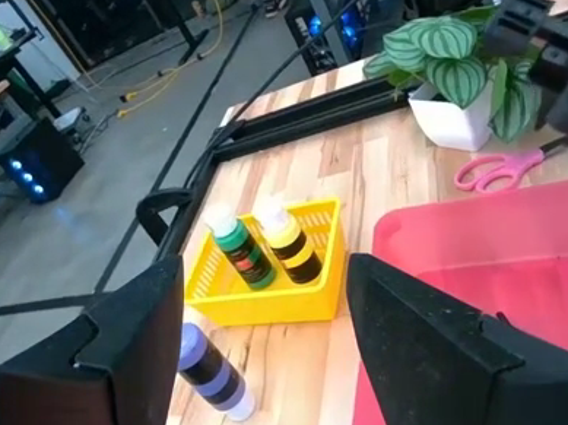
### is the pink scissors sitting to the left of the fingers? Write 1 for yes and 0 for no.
0

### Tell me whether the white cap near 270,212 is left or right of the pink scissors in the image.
Left.

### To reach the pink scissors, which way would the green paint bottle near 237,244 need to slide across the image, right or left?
Right.

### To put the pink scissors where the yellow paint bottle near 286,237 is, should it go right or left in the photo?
Left.

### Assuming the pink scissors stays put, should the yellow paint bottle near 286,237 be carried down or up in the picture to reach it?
Up.

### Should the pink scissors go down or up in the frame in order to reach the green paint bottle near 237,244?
Down.

